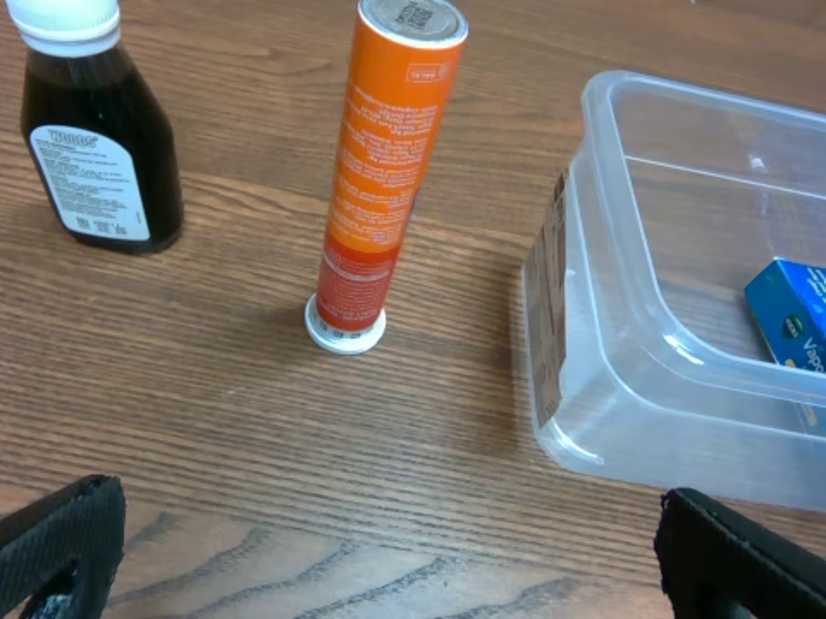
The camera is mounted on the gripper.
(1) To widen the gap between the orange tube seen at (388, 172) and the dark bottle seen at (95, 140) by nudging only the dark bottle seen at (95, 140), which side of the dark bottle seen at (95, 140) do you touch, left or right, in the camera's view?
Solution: right
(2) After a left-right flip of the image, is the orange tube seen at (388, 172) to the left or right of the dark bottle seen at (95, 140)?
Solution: left
